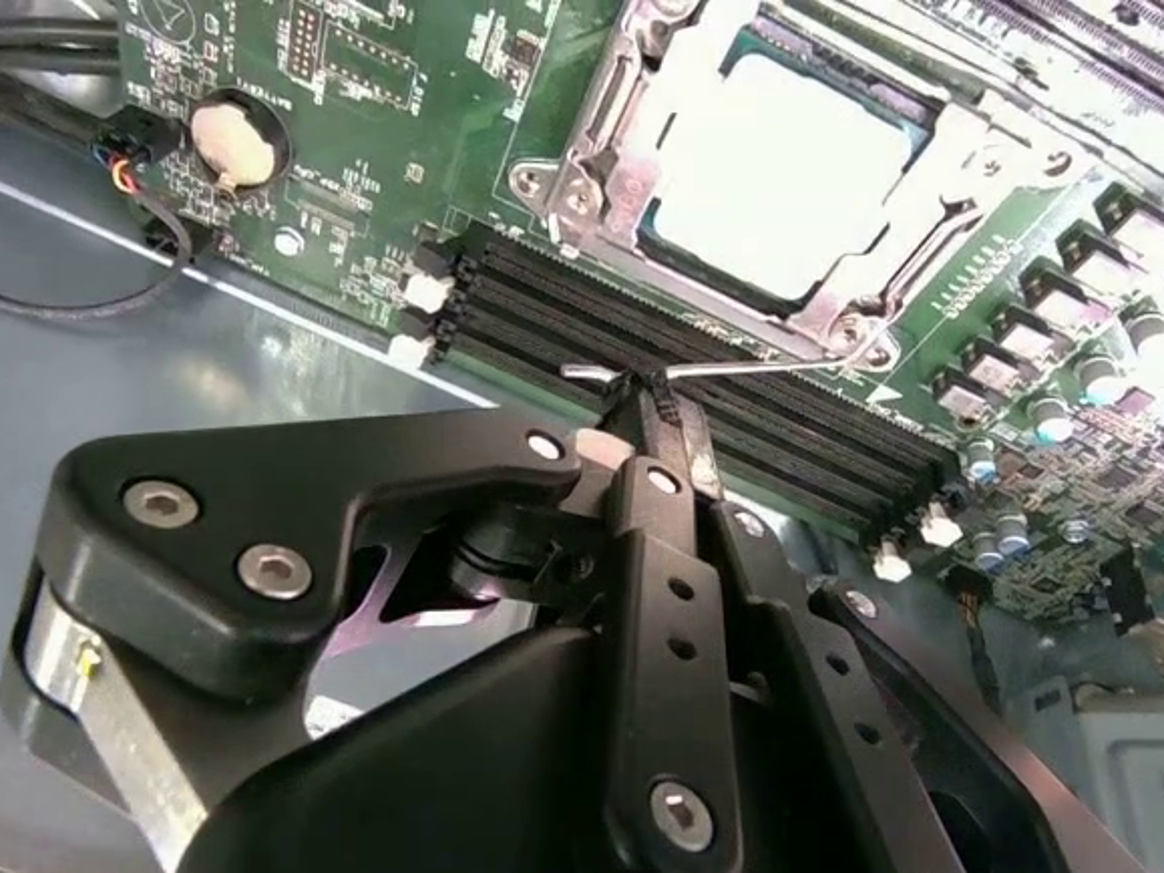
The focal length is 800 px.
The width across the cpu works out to 1.8 inches.
